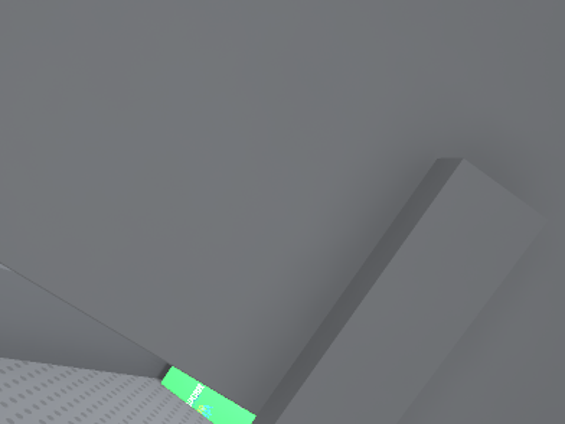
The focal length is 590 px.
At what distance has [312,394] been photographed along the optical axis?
0.997ft

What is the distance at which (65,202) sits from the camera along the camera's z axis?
29.1 centimetres

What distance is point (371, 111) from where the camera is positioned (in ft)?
1.069

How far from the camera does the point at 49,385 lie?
0.452 m

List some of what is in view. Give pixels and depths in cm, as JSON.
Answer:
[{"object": "monitor", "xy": [320, 218], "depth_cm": 32.4}]

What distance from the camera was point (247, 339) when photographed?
1.052 feet
